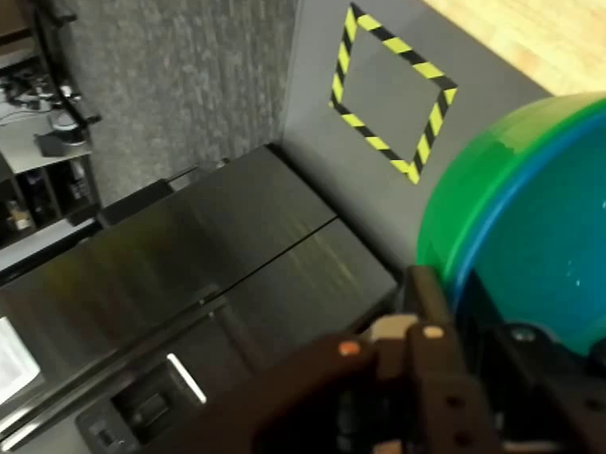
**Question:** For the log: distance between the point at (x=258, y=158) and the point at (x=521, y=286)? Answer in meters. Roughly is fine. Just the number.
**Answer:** 2.5

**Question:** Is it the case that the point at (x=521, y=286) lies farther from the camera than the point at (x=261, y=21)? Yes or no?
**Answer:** No

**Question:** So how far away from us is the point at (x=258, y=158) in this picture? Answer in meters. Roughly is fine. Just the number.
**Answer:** 2.7

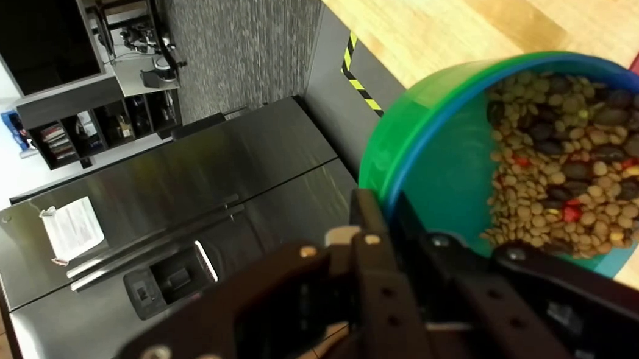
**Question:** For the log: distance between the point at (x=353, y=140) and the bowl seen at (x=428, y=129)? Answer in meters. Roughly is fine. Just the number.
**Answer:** 2.3

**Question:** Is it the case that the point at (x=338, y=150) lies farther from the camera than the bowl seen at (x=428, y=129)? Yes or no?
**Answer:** Yes

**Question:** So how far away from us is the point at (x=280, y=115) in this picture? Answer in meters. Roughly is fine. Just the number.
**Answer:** 2.6

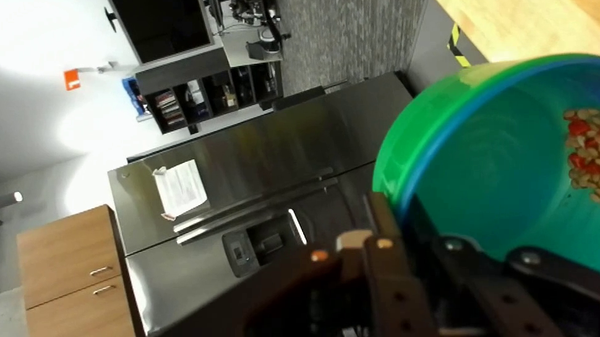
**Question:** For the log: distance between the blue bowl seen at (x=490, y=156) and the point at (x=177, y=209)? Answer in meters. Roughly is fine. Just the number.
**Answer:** 2.1

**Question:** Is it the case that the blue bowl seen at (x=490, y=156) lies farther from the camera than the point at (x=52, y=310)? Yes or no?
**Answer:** No

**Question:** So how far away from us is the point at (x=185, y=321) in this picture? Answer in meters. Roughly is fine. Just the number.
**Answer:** 0.1

